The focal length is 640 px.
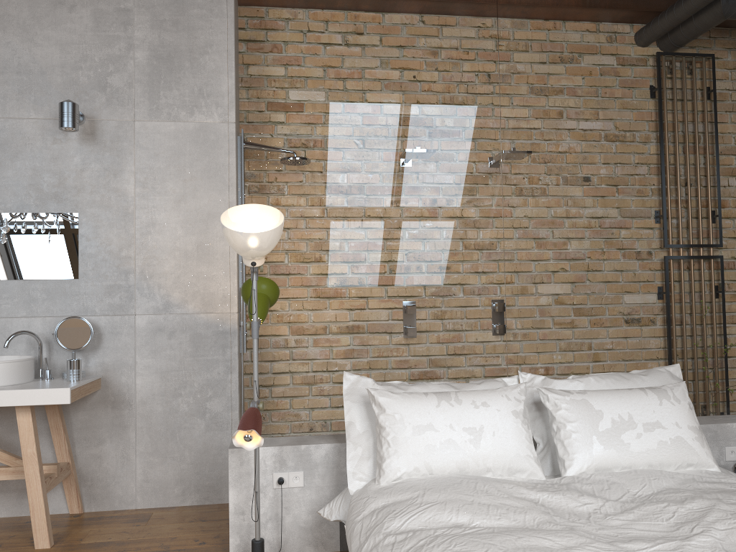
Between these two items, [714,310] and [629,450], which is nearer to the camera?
[629,450]

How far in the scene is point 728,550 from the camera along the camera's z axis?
1907mm

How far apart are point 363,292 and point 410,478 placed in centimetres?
100

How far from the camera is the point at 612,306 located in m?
3.41

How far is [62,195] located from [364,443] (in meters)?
2.27

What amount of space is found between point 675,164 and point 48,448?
12.5ft

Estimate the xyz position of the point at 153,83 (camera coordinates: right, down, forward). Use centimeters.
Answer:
(-126, -113, 374)

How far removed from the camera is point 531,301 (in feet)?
11.0

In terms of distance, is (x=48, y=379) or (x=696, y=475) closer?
(x=696, y=475)

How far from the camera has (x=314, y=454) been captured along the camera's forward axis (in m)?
2.95

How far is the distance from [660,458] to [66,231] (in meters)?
3.27

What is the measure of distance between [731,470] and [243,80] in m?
3.16

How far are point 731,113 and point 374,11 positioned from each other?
2066 millimetres

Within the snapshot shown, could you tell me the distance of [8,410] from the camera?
11.6 feet

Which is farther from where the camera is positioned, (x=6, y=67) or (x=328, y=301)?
(x=6, y=67)

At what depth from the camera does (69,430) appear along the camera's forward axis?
11.8ft

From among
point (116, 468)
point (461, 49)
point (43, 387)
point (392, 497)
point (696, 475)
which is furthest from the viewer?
point (116, 468)

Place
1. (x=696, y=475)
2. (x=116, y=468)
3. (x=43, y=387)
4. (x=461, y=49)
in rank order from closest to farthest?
(x=696, y=475) → (x=43, y=387) → (x=461, y=49) → (x=116, y=468)

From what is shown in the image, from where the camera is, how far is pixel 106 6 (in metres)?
3.72

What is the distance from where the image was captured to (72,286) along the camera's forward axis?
363 cm

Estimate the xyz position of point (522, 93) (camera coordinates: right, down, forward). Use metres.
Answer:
(0.82, -0.97, 3.39)

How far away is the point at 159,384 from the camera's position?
12.0ft

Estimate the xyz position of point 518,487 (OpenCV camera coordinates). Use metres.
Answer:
(0.58, 0.81, 2.43)
